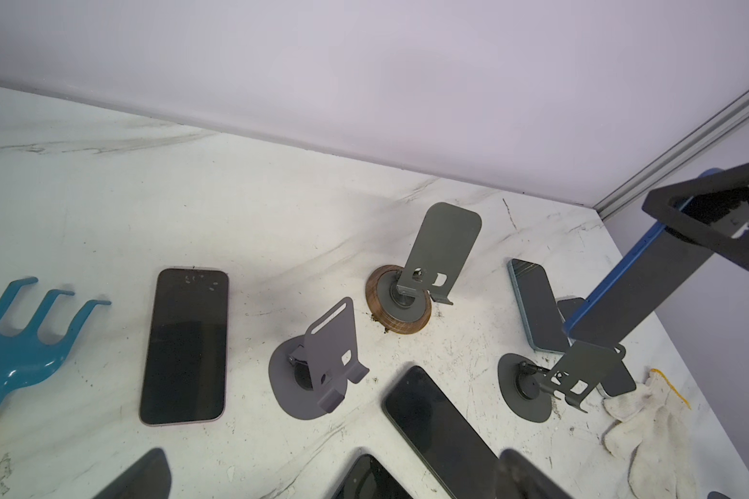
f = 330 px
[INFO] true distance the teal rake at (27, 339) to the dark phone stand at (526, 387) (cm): 53.5
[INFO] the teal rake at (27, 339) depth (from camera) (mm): 268
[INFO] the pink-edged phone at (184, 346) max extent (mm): 145
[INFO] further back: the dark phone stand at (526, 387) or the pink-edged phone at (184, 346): dark phone stand
